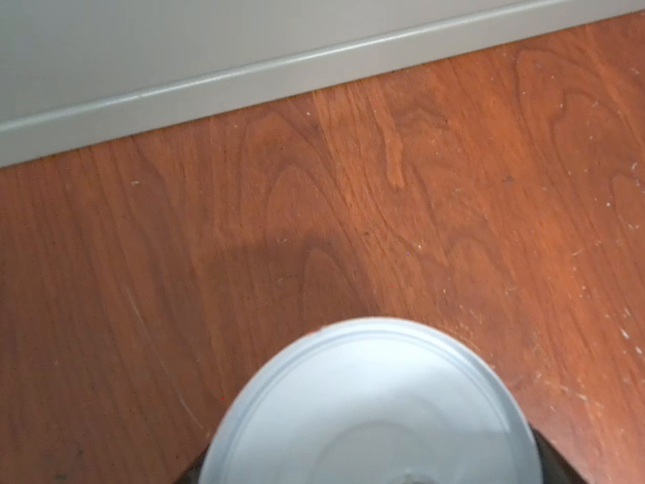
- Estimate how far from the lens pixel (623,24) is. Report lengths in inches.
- The camera is 6.7 inches from pixel (623,24).
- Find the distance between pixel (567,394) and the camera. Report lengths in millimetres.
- 131 millimetres from the camera.
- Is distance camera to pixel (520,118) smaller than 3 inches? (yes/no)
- No.
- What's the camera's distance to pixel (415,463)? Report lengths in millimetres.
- That's 76 millimetres.
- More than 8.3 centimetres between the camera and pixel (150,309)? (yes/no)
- Yes.
